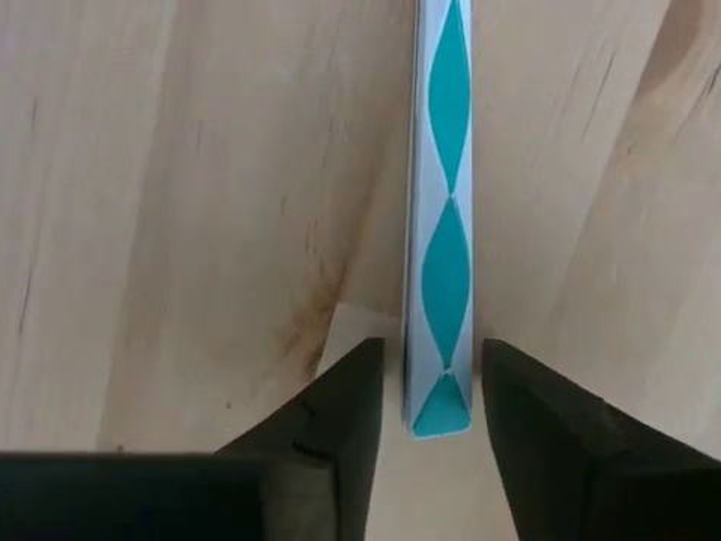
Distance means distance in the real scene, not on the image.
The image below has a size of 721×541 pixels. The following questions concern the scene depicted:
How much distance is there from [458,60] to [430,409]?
0.068m

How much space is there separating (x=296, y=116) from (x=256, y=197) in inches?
0.73

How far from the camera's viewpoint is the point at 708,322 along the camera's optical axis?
103mm

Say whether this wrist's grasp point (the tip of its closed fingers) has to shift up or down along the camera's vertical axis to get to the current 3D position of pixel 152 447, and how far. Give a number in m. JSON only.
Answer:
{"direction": "down", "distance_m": 0.022}

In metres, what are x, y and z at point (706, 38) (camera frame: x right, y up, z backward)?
(0.068, 0.046, -0.091)

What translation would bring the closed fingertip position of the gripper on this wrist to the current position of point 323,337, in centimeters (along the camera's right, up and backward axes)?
(-2.6, 0.5, -0.1)

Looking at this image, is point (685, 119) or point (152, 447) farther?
point (152, 447)

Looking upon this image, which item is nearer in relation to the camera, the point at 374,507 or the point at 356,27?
the point at 356,27

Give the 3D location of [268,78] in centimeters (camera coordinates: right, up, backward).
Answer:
(-1.8, 3.8, -9.8)

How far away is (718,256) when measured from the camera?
9.9 centimetres

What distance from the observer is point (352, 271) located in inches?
4.15

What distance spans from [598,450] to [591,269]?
0.052 metres

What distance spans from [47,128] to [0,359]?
0.053 metres

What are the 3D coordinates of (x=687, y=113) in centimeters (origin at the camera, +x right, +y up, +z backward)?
(6.6, 3.2, -9.4)

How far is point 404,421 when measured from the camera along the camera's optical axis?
10.7cm

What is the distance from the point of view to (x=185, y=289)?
0.109 m

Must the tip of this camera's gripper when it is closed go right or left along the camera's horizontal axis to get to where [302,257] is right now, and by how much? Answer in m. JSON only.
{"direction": "left", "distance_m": 0.031}

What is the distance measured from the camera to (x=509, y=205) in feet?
0.329

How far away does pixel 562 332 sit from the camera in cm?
10.5

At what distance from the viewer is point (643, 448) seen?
2.31 inches

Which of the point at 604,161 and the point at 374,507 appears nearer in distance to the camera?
the point at 604,161

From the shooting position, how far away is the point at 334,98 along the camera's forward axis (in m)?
0.098

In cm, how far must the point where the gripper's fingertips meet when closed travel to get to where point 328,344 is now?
2.6

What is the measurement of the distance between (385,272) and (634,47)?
67 millimetres

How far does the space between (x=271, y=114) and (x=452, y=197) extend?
40 mm
